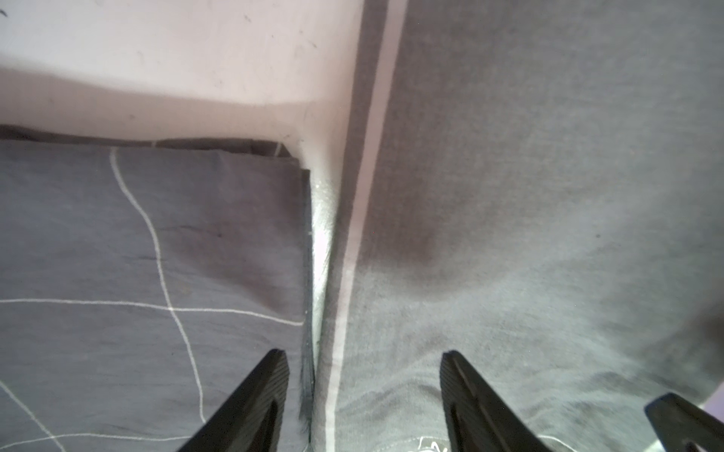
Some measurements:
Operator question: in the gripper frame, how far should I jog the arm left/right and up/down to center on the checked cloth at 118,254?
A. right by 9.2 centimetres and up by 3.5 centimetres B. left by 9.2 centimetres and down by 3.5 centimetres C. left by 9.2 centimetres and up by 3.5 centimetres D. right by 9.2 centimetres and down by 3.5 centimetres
C
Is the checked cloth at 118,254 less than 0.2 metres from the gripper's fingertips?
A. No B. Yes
B
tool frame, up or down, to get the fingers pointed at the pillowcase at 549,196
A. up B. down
A
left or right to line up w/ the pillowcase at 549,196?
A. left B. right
B
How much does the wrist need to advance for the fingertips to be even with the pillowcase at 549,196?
1.8 centimetres.
